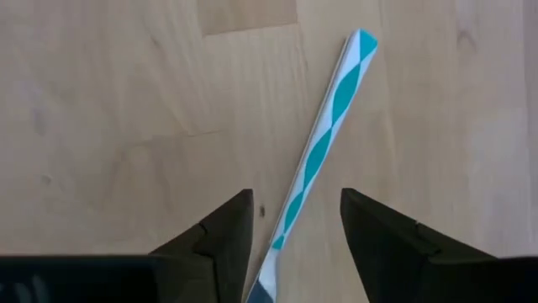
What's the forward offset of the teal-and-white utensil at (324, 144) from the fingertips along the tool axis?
roughly 4.1 cm
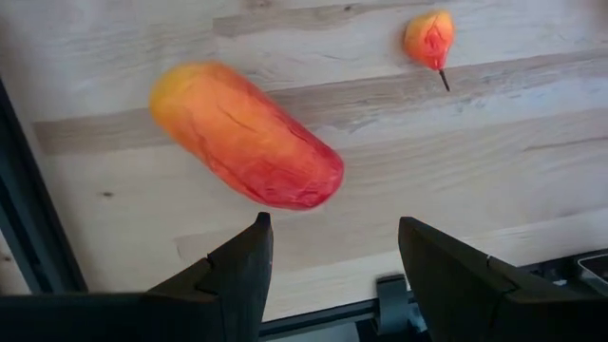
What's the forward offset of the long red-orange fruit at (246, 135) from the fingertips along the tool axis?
roughly 5.2 cm
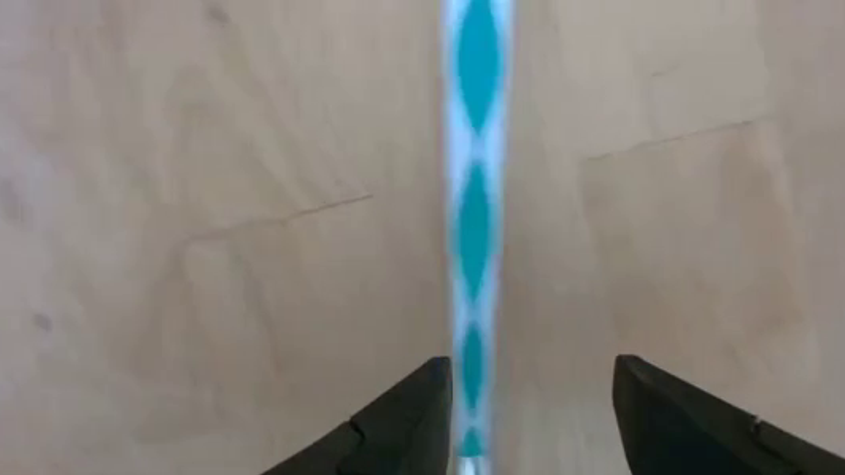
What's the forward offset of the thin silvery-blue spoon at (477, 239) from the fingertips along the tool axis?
roughly 2.3 cm
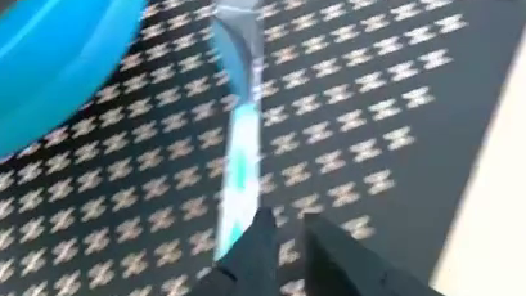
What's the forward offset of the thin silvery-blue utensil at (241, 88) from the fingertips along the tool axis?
roughly 4.1 cm
